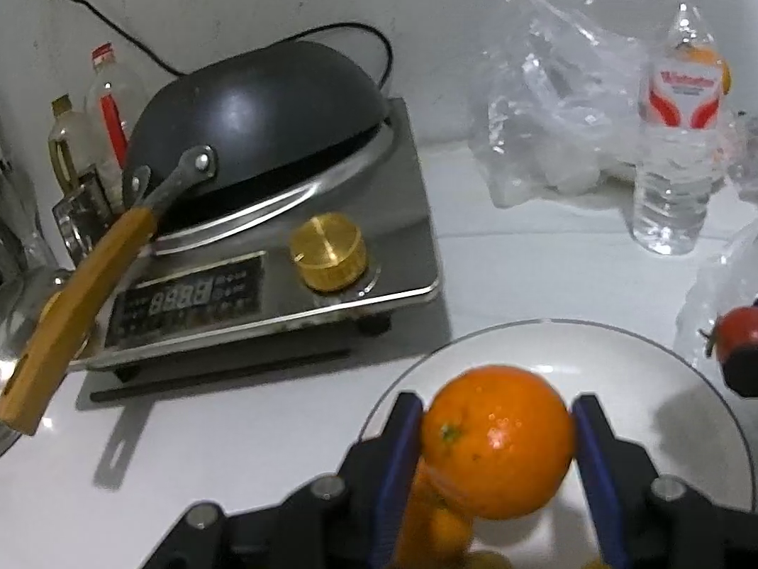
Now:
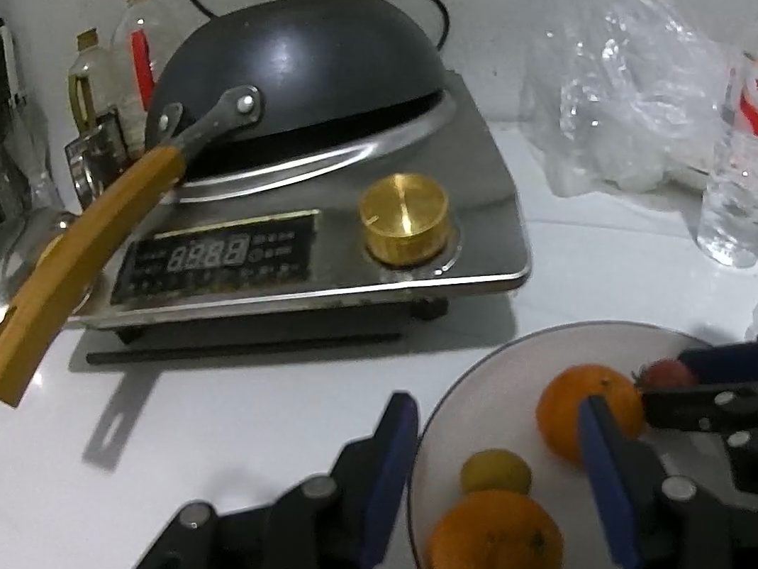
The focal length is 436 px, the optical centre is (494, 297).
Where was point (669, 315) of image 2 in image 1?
[598, 308]
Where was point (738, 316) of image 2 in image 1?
[670, 301]
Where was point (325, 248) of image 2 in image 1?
[271, 283]
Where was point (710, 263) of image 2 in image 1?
[645, 254]
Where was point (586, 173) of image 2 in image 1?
[523, 183]
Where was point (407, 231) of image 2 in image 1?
[327, 263]
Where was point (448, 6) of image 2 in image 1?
[389, 38]
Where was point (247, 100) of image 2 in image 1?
[203, 158]
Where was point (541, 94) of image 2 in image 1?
[478, 112]
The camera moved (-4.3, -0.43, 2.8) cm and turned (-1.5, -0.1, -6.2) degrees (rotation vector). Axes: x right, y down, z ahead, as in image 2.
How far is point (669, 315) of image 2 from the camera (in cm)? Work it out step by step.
In image 1: (598, 308)
Lens distortion: too large to triangulate
Estimated depth ≈ 26.9 cm
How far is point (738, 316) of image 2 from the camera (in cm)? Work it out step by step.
In image 1: (670, 301)
Lens distortion: too large to triangulate
Estimated depth ≈ 27.0 cm
